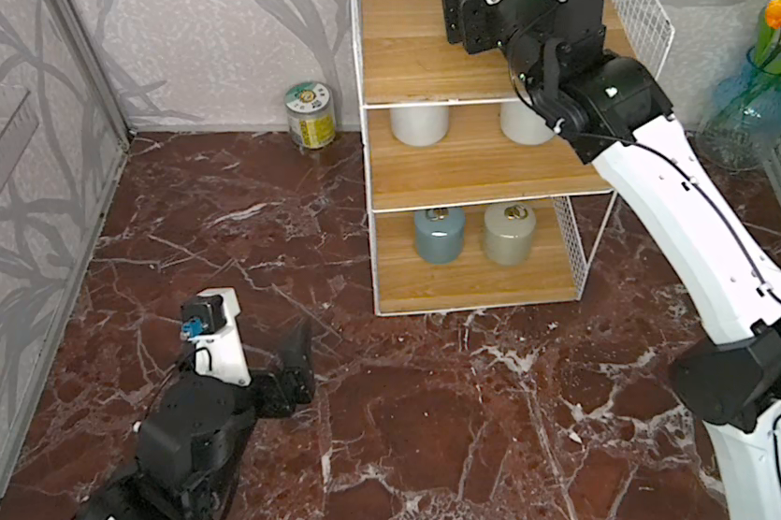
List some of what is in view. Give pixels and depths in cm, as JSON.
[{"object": "blue glass vase", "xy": [745, 122], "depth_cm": 112.6}]
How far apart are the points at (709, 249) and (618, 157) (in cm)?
9.7
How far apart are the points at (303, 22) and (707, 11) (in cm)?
64.7
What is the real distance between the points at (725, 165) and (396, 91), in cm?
73.0
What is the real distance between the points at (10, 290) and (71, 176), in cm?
23.2
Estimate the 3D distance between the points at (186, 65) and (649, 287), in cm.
83.3
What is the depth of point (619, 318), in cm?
99.8
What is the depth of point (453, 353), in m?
0.959
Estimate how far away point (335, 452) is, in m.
0.873
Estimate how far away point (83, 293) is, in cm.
102.4
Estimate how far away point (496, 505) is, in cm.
83.4
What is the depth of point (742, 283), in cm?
52.2
